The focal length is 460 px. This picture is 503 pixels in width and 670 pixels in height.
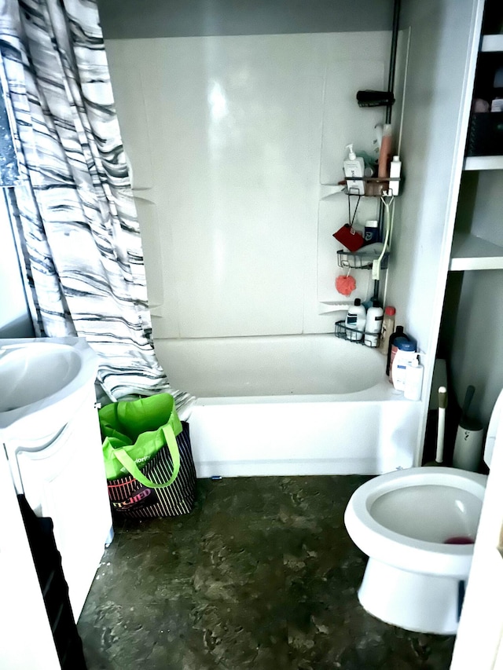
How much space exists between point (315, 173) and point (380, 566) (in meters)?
1.79

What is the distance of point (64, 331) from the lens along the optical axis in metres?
1.82

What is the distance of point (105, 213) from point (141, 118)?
2.73ft

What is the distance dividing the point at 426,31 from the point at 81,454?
199 cm

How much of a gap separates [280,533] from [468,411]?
0.94m

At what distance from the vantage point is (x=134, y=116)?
7.39ft

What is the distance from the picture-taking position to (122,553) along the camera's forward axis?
1.71 meters

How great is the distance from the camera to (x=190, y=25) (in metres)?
2.12

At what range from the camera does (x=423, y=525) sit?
1.41 meters

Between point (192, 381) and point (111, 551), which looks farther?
point (192, 381)

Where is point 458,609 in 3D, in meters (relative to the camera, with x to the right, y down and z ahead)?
(0.62, 0.82, 1.38)

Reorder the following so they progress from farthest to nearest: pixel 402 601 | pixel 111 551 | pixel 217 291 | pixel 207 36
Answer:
pixel 217 291 → pixel 207 36 → pixel 111 551 → pixel 402 601

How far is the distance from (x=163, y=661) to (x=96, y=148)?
5.42ft

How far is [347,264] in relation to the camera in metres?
2.45

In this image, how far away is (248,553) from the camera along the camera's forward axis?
1.69 metres

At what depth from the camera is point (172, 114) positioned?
226cm

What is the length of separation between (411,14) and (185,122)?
1090 millimetres

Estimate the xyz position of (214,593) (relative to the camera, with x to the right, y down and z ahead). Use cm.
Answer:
(-12, 86, 154)

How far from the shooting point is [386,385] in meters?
2.02

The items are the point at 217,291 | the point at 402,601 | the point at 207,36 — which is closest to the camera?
the point at 402,601

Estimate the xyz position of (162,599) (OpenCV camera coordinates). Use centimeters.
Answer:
(-29, 87, 153)

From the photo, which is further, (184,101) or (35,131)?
(184,101)

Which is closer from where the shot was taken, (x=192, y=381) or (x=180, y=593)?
(x=180, y=593)
